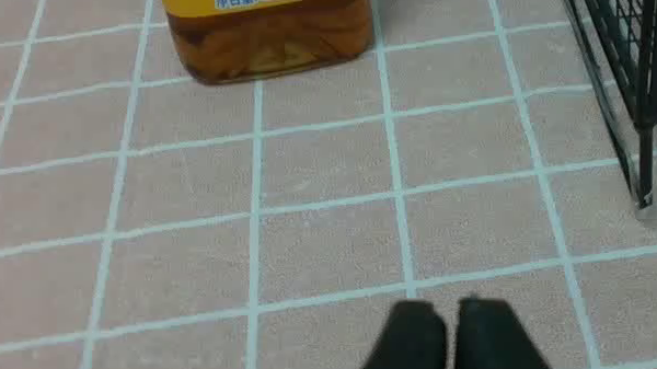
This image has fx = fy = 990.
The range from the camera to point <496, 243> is 31.8 centimeters.
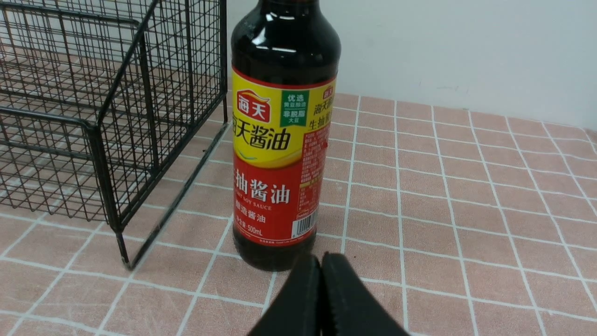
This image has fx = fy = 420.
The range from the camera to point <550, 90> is 57.4 centimeters.
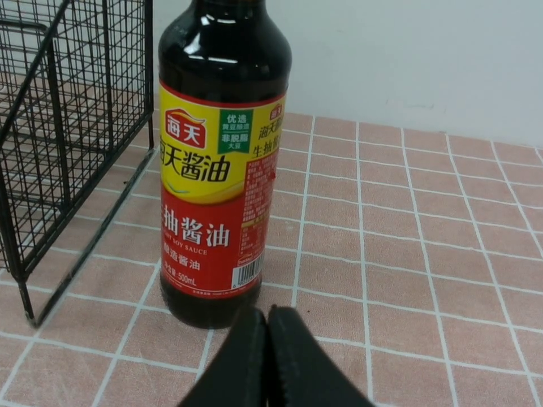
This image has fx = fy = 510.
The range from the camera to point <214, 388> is 8.0 centimeters.
